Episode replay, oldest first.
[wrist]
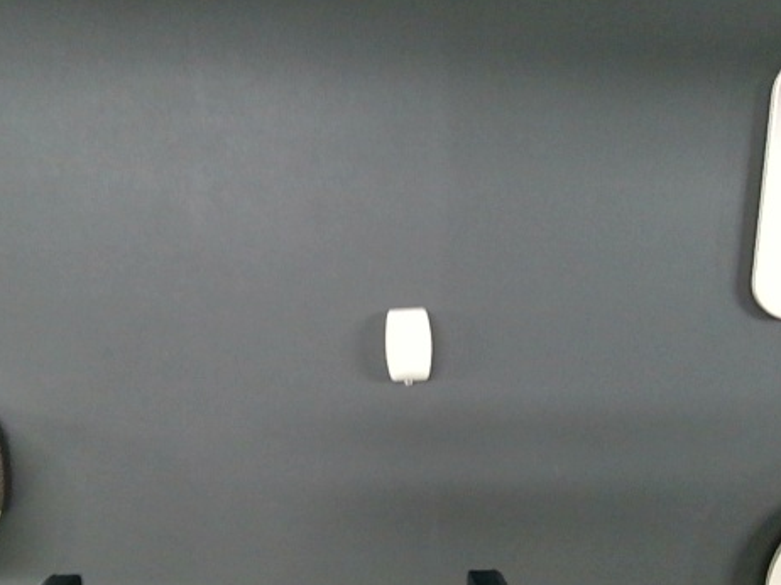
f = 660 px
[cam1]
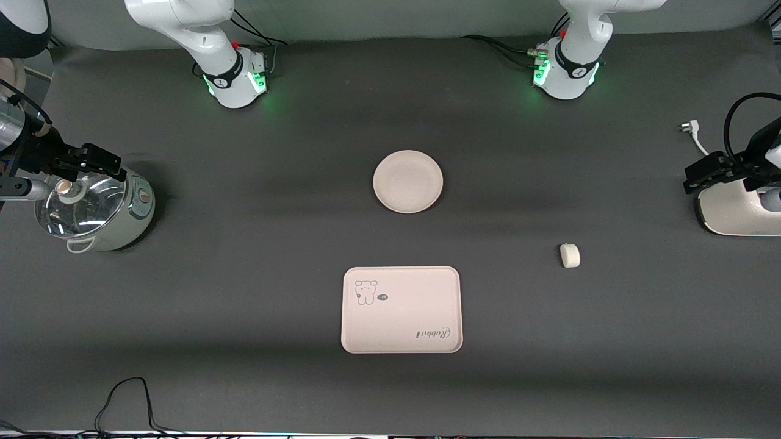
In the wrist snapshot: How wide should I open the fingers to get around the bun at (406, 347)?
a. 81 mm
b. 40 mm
b
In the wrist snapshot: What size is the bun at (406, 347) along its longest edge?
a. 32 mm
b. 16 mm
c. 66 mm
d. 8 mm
c
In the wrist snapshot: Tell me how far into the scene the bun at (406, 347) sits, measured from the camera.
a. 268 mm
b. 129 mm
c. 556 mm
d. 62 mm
c
